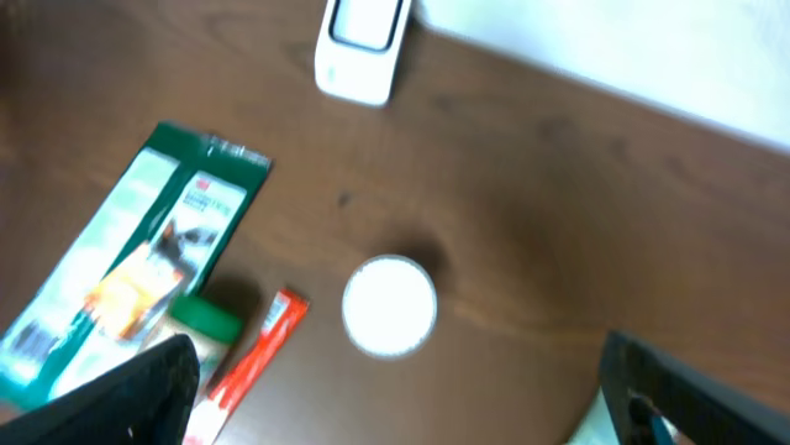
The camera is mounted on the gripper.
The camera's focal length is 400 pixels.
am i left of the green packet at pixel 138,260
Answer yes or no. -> no
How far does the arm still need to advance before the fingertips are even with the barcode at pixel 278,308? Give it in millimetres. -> ~252 mm
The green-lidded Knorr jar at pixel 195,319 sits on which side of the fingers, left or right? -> left
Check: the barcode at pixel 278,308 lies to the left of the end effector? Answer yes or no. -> yes
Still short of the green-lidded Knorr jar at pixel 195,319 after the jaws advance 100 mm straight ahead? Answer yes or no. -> yes
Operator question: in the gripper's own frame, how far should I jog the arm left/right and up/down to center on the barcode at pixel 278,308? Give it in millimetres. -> 114 mm to the left, 173 mm down
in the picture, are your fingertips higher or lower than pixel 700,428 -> higher
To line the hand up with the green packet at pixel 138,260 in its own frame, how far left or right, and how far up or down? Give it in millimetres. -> 239 mm to the left, 118 mm down
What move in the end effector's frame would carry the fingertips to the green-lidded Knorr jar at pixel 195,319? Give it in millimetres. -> 169 mm to the left, 147 mm down, 202 mm forward
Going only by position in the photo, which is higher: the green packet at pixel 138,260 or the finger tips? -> the green packet at pixel 138,260
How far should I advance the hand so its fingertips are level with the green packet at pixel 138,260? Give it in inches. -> ~9.9 in
